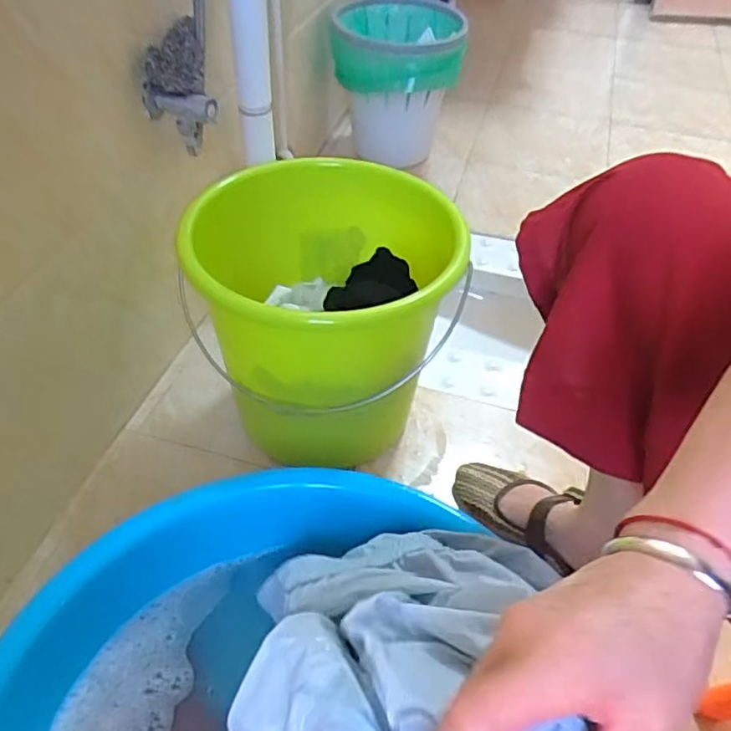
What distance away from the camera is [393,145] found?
145.9 cm

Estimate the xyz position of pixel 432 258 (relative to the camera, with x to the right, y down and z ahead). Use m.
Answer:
(0.094, -0.148, 0.880)

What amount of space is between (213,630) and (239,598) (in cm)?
3.7

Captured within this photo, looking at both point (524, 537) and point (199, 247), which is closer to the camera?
point (524, 537)

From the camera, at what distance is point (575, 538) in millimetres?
680

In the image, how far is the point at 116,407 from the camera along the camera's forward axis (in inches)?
32.21

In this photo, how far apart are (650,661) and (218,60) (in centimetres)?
83.8

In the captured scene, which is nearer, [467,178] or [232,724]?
[232,724]

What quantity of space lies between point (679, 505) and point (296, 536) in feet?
1.37

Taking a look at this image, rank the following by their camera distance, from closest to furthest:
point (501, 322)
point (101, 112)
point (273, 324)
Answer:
point (273, 324) < point (101, 112) < point (501, 322)

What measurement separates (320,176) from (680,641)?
0.66 meters

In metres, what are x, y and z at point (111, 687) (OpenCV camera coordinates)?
(-0.227, 0.287, 0.564)

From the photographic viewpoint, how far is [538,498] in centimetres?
74.8

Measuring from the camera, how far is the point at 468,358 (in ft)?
3.22

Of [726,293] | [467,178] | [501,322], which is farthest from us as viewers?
[467,178]

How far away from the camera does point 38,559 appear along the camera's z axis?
70.1 centimetres

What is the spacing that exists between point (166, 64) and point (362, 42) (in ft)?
1.65

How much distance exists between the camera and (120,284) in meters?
0.77

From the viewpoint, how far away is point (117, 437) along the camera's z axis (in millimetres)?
835

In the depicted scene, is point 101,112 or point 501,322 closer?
point 101,112

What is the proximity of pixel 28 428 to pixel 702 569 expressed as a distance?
2.102ft

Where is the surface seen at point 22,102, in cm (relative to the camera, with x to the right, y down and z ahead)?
(-30.8, -23.6, 56.7)

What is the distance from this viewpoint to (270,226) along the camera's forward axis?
827 mm
